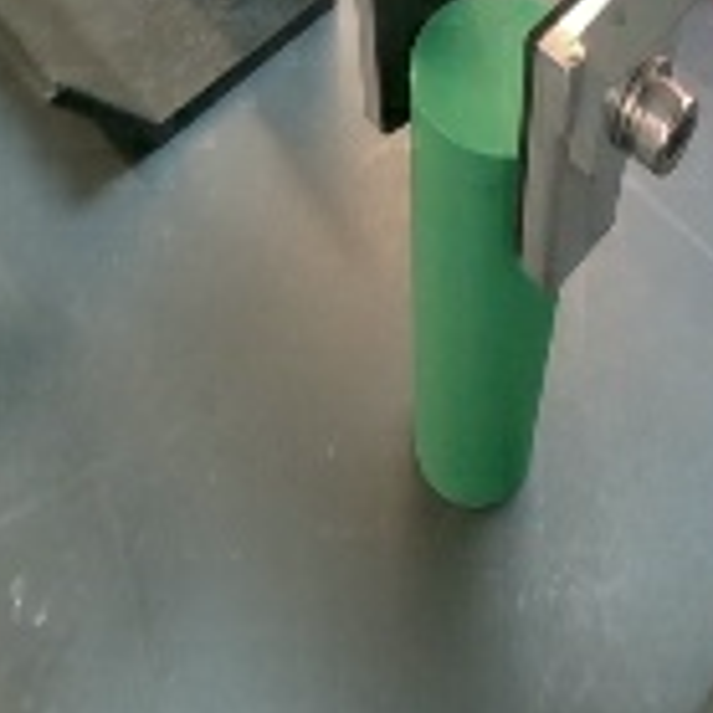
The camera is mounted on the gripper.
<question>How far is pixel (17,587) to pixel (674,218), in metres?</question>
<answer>0.204 metres</answer>
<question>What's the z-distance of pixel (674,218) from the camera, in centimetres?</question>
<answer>24.6 centimetres</answer>
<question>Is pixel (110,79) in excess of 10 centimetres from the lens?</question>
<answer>yes</answer>
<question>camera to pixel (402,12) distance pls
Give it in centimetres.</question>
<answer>14.5 centimetres</answer>
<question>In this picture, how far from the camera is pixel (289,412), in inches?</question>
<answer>8.9 inches</answer>
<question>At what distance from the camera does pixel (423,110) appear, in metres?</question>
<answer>0.139 metres</answer>
